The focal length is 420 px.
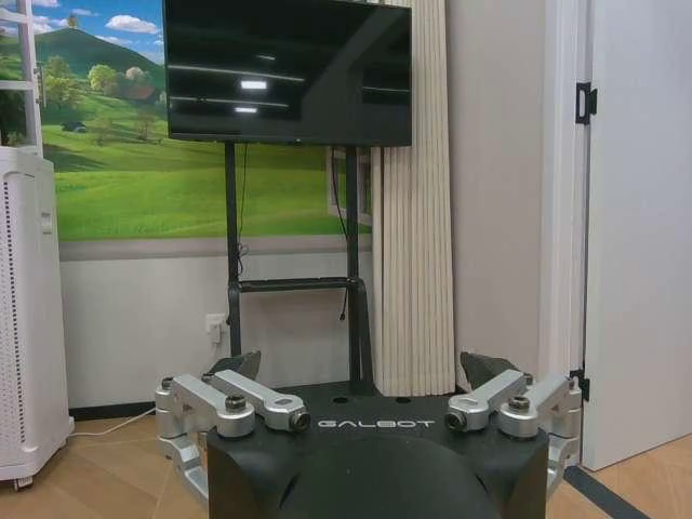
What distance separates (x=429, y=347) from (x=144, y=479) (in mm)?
1250

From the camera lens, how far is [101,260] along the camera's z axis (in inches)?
69.66

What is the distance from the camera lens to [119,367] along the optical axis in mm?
1825

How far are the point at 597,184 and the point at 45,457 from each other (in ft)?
6.490

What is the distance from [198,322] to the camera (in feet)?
6.164

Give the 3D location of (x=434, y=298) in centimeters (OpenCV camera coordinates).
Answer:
(42.5, 16.5, 194.8)

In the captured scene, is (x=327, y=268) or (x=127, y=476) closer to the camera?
(x=127, y=476)

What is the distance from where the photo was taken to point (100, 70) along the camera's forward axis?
1.702 m

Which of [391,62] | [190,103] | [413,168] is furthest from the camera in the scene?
[413,168]

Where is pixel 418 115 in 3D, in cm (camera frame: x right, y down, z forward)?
(34.1, -65.1, 185.9)

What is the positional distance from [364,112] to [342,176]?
0.334 metres

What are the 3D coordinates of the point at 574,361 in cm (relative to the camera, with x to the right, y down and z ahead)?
(77.4, 32.8, 139.7)

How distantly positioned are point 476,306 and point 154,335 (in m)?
1.404

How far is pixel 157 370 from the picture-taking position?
6.080 ft

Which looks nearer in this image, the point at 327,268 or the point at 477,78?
the point at 477,78

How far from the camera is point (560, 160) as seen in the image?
131.9cm

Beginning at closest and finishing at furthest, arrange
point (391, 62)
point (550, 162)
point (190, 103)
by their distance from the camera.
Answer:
point (550, 162) < point (190, 103) < point (391, 62)

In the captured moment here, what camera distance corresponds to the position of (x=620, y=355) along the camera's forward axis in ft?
4.704

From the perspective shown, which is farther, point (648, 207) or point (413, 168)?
point (413, 168)

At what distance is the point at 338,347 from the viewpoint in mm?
2034

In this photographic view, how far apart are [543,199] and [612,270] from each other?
1.084 feet

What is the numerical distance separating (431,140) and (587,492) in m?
1.438

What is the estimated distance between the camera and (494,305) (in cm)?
168.9
